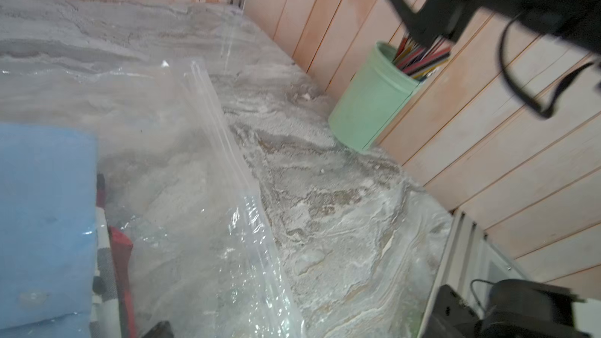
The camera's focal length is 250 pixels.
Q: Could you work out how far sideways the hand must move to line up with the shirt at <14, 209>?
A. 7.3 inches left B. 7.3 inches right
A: A
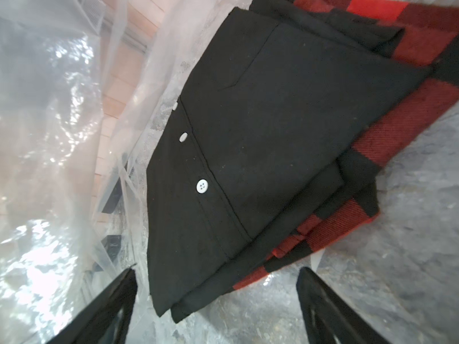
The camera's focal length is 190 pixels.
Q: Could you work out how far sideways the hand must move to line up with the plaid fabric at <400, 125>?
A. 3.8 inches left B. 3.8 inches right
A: B
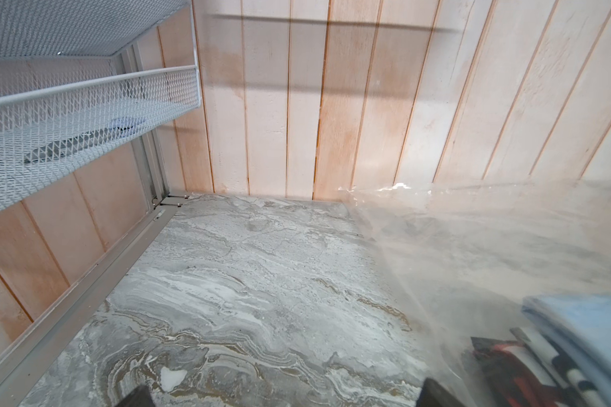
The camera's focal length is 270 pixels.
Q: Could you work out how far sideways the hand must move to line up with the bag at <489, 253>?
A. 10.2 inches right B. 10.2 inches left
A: A
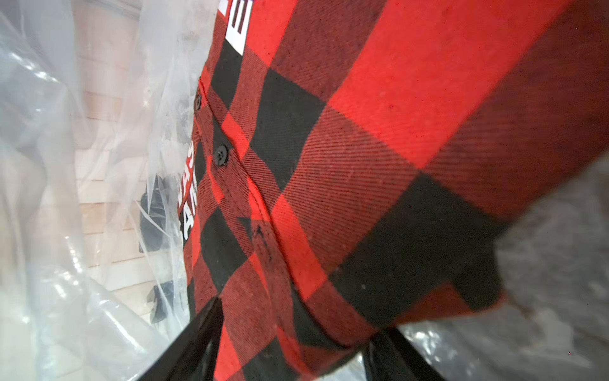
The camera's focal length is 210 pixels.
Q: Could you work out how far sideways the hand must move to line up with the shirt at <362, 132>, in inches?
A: 0.8 inches right
